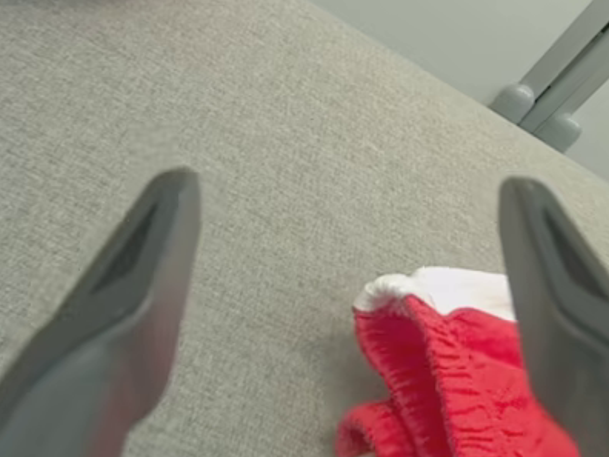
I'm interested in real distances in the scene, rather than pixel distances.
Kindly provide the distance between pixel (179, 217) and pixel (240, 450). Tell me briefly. Somewhere around 139mm.
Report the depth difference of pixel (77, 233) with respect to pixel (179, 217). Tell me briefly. Pixel (77, 233) is farther by 140mm.
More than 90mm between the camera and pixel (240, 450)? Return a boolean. true
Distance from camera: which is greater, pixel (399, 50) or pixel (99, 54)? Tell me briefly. Pixel (399, 50), by depth.
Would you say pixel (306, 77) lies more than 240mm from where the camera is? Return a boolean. true
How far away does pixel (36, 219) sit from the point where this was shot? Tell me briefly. I'd estimate 232mm.
